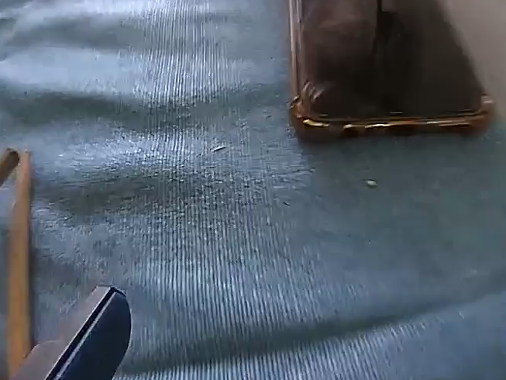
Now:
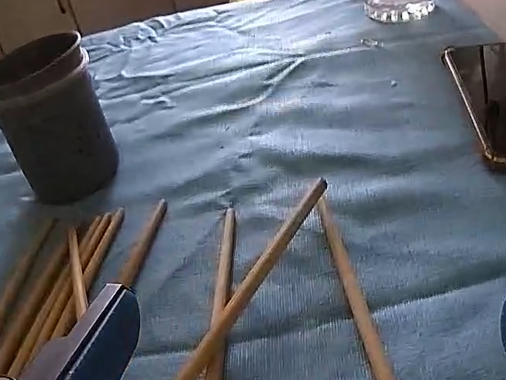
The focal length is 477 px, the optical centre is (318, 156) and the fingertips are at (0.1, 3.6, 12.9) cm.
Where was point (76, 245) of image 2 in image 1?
out of view
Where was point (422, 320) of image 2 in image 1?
out of view
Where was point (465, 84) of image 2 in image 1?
out of view
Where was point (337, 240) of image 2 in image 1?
[22, 246]
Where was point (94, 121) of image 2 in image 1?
out of view
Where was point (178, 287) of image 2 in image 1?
out of view
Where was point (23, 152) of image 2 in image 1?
out of view
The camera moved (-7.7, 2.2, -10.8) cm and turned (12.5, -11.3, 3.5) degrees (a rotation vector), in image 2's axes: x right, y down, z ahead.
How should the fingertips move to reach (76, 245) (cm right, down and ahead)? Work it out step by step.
Same point in image 1: out of view, so can't triangulate
Estimated depth ≈ 26.0 cm
Right of the camera ≈ -14.8 cm
Down from the camera ≈ 5.4 cm
Offset = (right, down, depth) - fingertips = (-14.8, 5.4, 26.0) - (0.1, 3.6, 12.9) = (-14.9, 1.8, 13.1) cm
Between the fingers? no
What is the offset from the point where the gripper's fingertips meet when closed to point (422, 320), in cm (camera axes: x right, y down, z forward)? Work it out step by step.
Same point in image 1: out of view, so can't triangulate
Estimated depth ≈ 20.4 cm
Right of the camera ≈ 4.7 cm
Down from the camera ≈ 7.5 cm
Offset = (right, down, depth) - fingertips = (4.7, 7.5, 20.4) - (0.1, 3.6, 12.9) = (4.6, 3.9, 7.5) cm
Between the fingers? no
